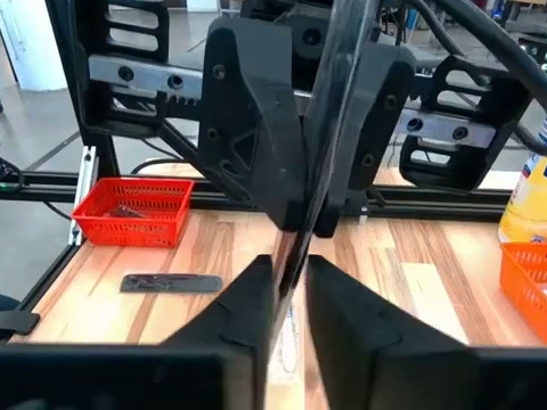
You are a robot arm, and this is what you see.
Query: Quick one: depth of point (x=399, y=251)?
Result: Point (x=399, y=251) lies at roughly 53.1 cm from the camera.
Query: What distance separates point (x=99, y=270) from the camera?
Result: Relative to the camera, point (x=99, y=270) sits at a depth of 47.9 cm.
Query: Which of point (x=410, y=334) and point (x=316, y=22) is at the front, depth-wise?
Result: Of point (x=410, y=334) and point (x=316, y=22), nearest the camera position is point (x=410, y=334).
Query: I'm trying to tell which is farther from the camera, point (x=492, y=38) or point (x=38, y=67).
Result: As for point (x=492, y=38) and point (x=38, y=67), the farther away is point (x=38, y=67).
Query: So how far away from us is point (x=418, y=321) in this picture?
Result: Point (x=418, y=321) is at a depth of 6.8 cm.
